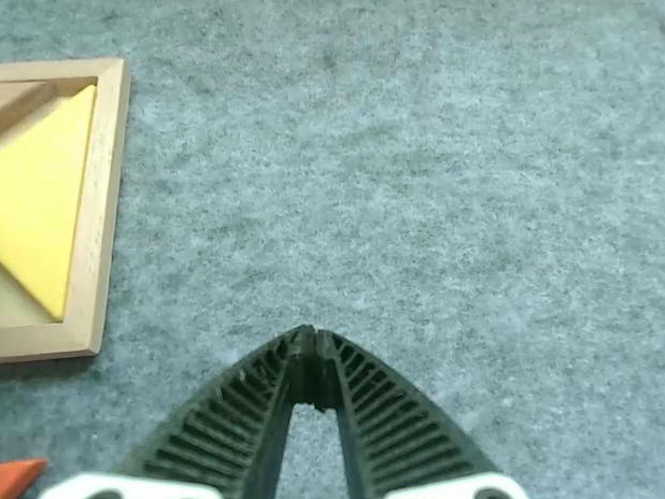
What is the distance between the camera and the spot at column 234, row 454? -> 8.3 cm
What distance is there between the spot at column 61, row 103 and the spot at column 470, row 254? -> 17.1 cm
I'd like the distance from the camera to the spot at column 660, row 345. -> 16.2 cm
What's the z-distance of the spot at column 80, row 252 from the camera? -> 16.7 cm
Of the spot at column 141, row 158 and the spot at column 447, row 324, which one is farther from the camera? -> the spot at column 141, row 158
